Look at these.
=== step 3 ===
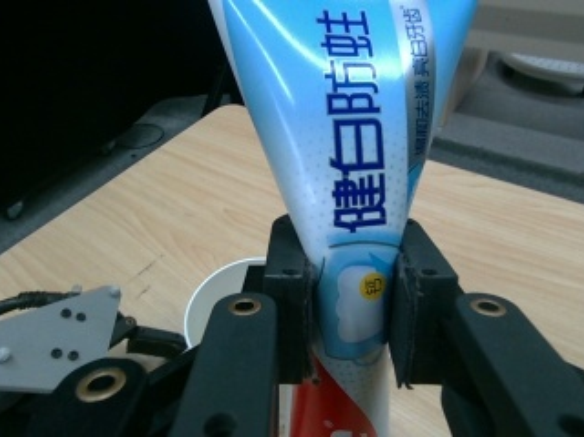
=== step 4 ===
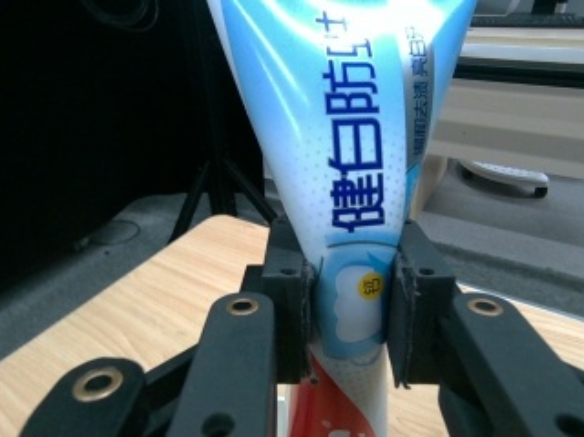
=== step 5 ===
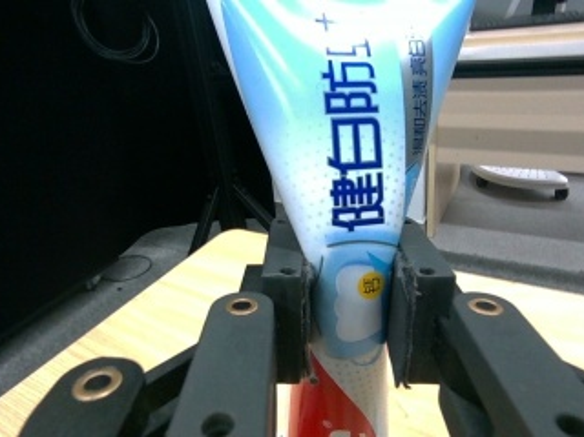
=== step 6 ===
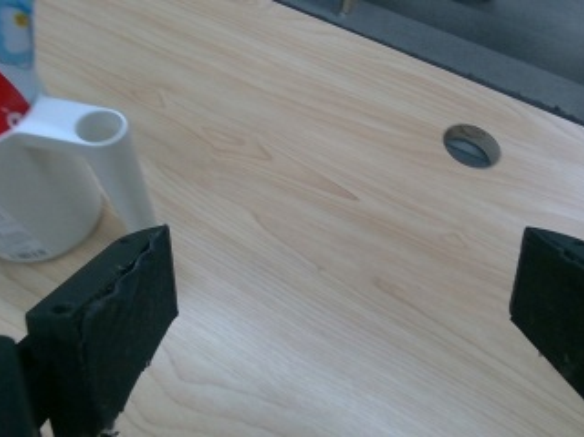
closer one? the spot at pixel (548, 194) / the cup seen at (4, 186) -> The cup seen at (4, 186).
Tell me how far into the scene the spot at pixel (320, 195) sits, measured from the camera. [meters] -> 0.287 m.
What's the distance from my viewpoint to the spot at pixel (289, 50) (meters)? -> 0.377 m.
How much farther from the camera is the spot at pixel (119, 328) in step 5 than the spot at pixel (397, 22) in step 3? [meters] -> 0.336 m.
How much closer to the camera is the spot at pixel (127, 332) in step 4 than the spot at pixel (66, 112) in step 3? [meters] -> 0.974 m.
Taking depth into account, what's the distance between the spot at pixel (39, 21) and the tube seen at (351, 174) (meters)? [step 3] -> 1.478 m.
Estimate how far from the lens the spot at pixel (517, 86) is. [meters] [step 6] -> 1.385 m.
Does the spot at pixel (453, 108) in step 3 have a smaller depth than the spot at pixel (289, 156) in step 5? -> Nope.
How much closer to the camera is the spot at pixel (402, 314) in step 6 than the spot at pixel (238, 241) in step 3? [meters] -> 0.158 m.
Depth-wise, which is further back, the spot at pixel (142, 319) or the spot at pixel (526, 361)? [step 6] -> The spot at pixel (526, 361).
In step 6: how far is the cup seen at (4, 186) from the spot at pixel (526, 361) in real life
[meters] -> 0.294 m.
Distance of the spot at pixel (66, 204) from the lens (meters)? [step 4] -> 1.461 m.
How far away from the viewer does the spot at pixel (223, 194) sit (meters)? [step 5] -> 1.579 m.
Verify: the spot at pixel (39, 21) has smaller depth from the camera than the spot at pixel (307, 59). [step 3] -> Nope.
